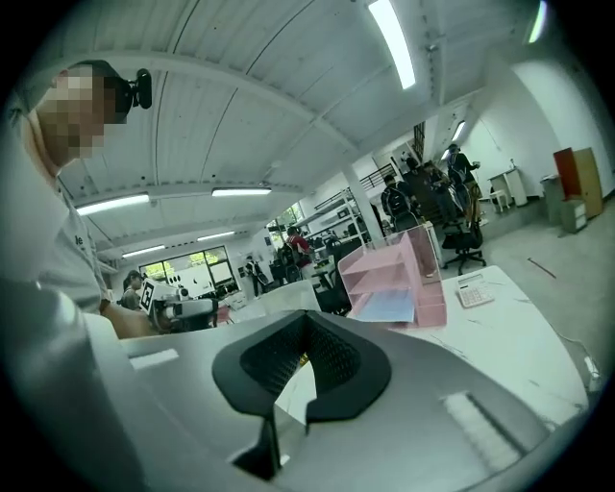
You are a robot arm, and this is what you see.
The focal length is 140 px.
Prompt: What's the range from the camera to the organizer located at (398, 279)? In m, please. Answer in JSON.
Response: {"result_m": 0.39}

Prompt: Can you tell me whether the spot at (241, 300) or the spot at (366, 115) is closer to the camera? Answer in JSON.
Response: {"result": "spot at (366, 115)"}

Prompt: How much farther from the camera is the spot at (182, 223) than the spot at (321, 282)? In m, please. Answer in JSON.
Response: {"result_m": 1.07}

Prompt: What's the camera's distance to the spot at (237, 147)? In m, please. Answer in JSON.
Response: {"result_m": 1.87}

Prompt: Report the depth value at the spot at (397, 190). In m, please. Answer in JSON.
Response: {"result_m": 1.89}

